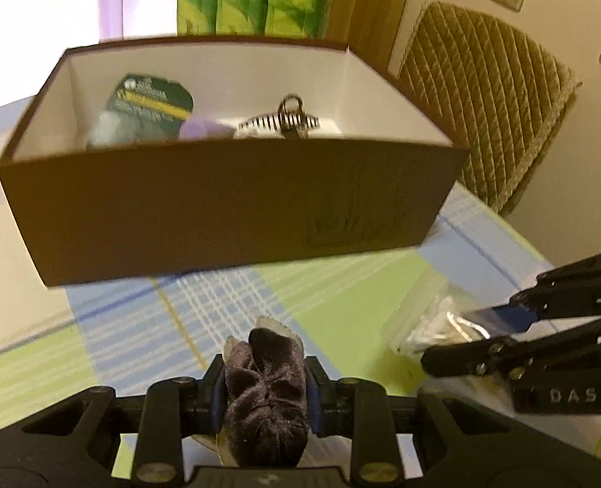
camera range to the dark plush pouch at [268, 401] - 4.4 inches.
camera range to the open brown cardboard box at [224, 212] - 9.7 inches.
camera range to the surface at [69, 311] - 9.2 inches.
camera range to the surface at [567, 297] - 7.1 inches.
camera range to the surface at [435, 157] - 10.5 inches.
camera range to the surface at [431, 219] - 12.7 inches.
